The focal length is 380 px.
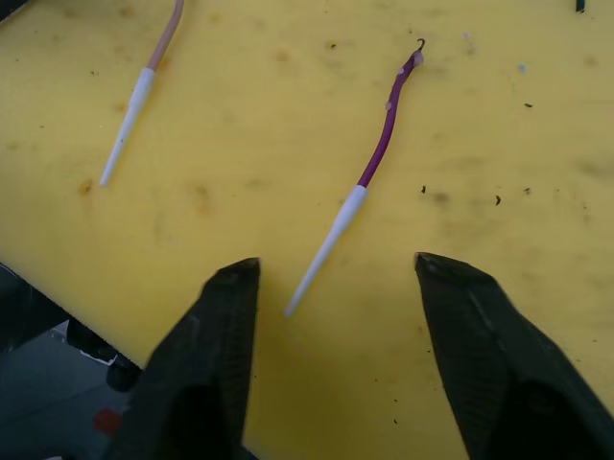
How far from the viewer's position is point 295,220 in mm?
115

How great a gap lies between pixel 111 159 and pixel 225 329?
0.271ft

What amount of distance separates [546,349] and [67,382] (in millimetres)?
991

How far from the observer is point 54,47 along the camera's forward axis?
0.138 m

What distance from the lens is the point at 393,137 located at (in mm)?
127

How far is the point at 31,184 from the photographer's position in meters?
0.118

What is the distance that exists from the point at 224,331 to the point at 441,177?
0.089 m

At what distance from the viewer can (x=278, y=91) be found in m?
0.133

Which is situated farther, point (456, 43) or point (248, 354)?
point (456, 43)

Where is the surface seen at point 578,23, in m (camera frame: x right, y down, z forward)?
(0.112, -0.087, 0.152)

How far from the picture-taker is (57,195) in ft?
0.384

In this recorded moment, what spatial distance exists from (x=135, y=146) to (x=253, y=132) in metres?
0.039

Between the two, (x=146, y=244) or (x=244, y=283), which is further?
(x=146, y=244)

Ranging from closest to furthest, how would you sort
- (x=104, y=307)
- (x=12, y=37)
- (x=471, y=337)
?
1. (x=471, y=337)
2. (x=104, y=307)
3. (x=12, y=37)

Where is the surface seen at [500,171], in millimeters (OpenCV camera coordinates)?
(65, -21, 126)

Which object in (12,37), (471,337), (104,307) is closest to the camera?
(471,337)

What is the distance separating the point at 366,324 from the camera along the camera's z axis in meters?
0.102

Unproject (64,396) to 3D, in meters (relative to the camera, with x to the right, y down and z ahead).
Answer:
(-0.529, 0.357, 0.813)

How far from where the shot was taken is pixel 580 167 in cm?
12.8

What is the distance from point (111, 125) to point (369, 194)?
0.090m

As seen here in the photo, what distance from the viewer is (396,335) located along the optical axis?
10.0 centimetres

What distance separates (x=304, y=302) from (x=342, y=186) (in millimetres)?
39

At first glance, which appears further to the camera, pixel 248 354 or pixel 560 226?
pixel 560 226
